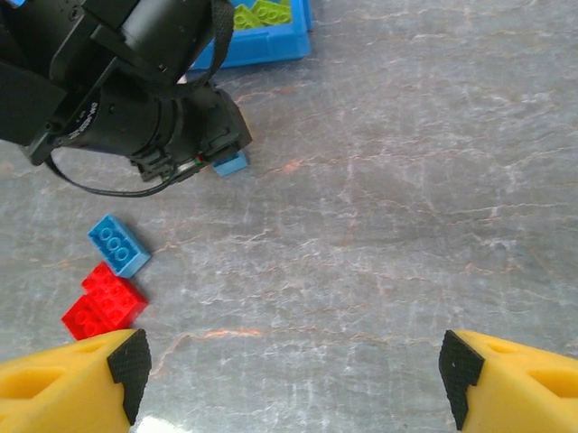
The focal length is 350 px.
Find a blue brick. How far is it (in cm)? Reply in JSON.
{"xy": [123, 253], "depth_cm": 35.5}
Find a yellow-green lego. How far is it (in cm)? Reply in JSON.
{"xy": [272, 13], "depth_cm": 43.1}
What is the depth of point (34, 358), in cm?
7.2
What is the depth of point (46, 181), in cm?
43.2
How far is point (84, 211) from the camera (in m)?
0.41
